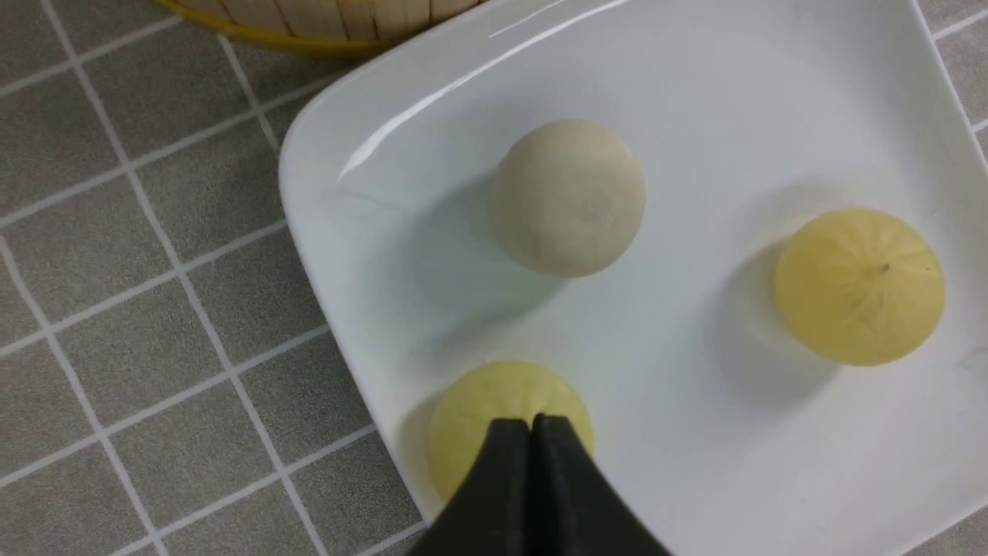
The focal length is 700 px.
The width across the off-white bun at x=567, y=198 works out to 0.050 m.
